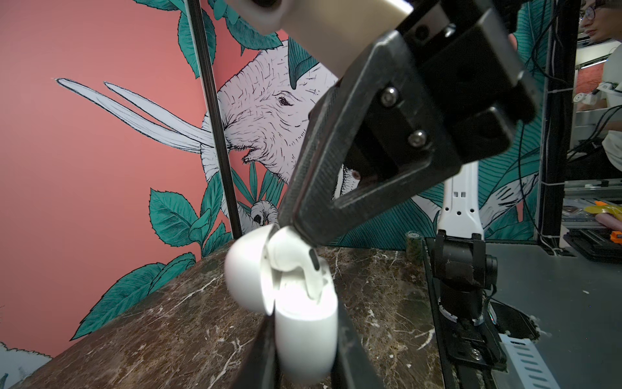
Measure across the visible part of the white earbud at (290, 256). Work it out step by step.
Real span ~ 2.4 cm
Opposite edges: (270, 237), (321, 286)
Span in the image = sqrt((321 - 270)**2 + (286 - 237)**2) = 71 px
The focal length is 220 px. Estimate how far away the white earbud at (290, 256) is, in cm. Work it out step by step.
Distance = focal length * real span / span in the image = 220 * 2.4 / 71 = 7.4 cm
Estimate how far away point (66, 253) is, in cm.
50.6
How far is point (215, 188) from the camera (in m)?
0.933
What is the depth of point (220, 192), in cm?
95.5
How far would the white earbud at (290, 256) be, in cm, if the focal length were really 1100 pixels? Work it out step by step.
Distance = focal length * real span / span in the image = 1100 * 2.4 / 71 = 37.2 cm
